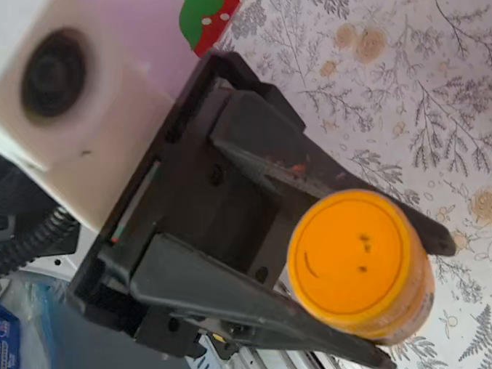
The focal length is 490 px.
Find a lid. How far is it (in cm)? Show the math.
Location: (350, 253)
Opposite edges: (350, 190), (350, 324)
Apparent span = 324 - 190 = 134 px
Physical span: about 3.0 cm
Depth = focal length * physical span / apparent span = 490 * 3.0 / 134 = 11.0 cm
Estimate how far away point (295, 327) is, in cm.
13.1
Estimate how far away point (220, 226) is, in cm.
17.1
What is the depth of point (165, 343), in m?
0.175
